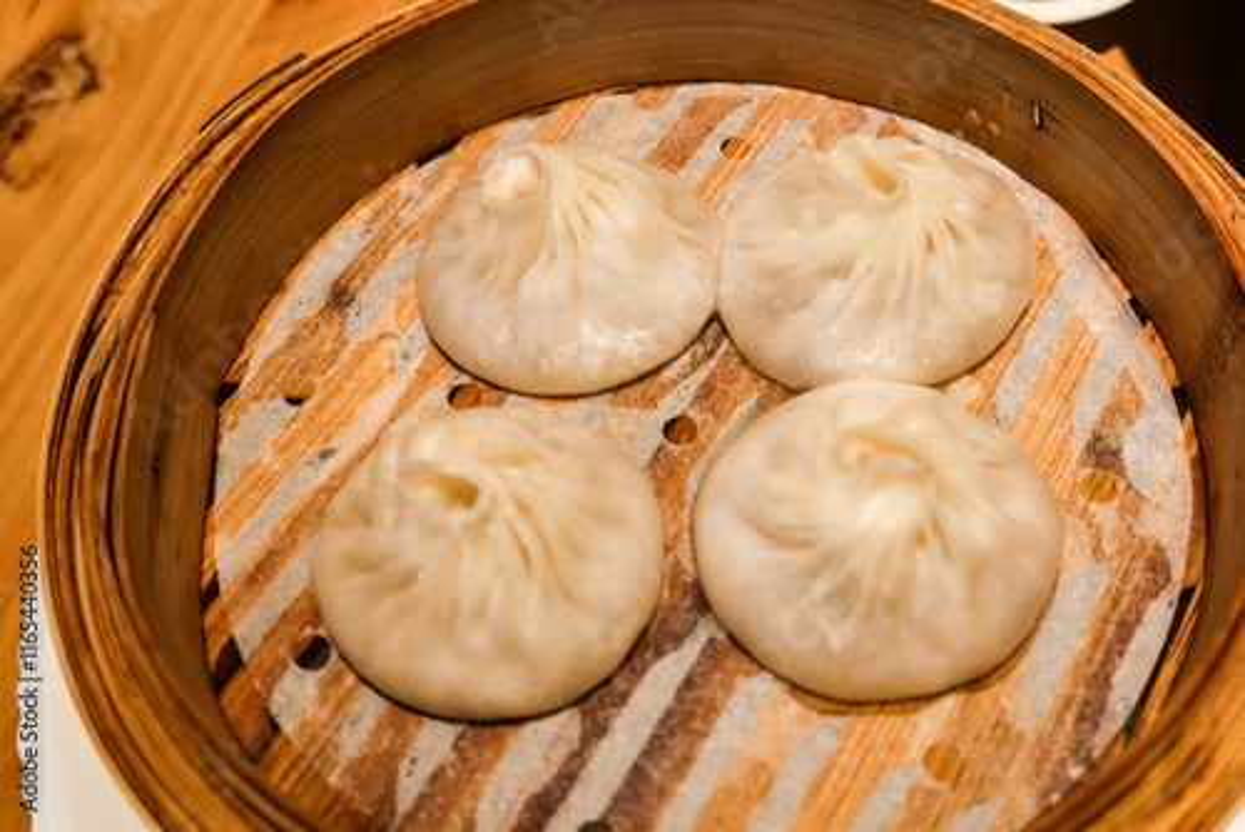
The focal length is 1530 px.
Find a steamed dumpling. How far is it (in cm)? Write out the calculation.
Pixel: (877, 541)
Opposite edges: (693, 524), (1059, 556)
Size in pixels = sqrt((1059 - 693)^2 + (556 - 524)^2) = 367 px
Real size ≈ 5.8 cm
Depth = focal length * real size / size in pixels = 1530 * 5.8 / 367 = 24.2 cm
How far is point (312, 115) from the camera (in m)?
0.28
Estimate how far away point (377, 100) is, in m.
0.29
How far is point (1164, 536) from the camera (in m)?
0.25
